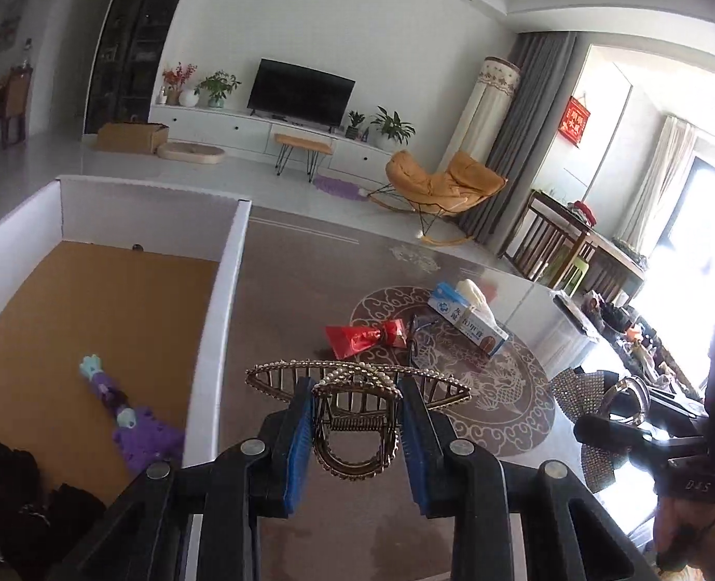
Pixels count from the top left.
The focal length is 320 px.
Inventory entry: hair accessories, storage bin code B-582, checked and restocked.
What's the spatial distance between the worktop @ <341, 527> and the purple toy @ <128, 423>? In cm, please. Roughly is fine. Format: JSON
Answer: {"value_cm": 19}
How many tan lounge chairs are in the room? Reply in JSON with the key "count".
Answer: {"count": 1}
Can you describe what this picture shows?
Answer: A gripper holds a metallic hair clip above a brown table with a white-sided box, a red-wrapped item and a blue-and-white packet on it, with a bright living room behind.
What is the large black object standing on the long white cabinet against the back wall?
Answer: It is a flat-screen television.
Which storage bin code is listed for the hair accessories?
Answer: The storage bin code listed is B-582.
